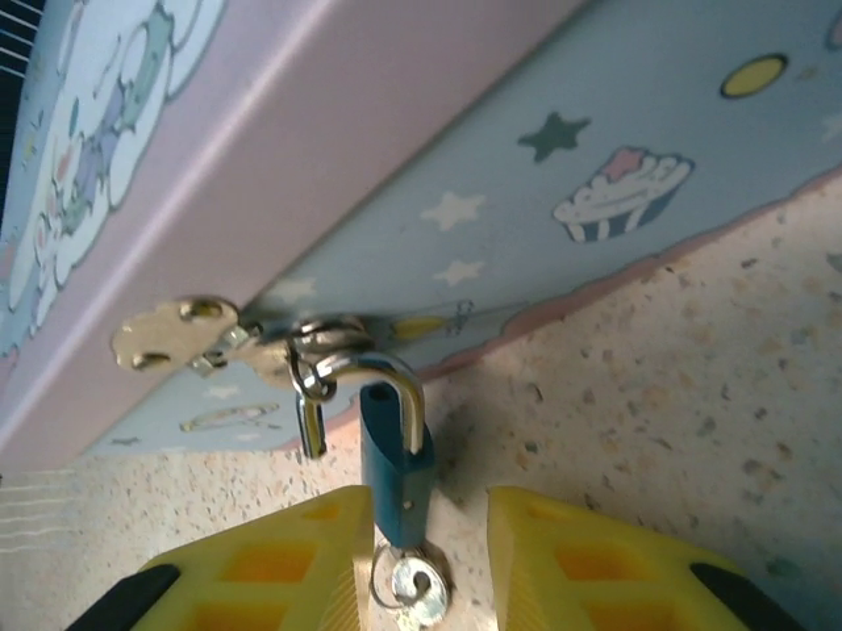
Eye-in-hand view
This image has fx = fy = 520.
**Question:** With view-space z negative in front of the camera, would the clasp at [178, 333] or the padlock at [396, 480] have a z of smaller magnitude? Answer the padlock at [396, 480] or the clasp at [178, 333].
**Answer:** the clasp

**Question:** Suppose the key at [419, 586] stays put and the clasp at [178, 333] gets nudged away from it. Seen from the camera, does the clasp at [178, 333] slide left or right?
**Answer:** left

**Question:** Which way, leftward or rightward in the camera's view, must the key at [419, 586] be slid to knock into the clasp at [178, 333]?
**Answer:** leftward

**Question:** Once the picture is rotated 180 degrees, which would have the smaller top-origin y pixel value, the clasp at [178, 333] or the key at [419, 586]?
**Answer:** the key

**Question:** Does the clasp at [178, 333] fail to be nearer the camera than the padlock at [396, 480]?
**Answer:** no

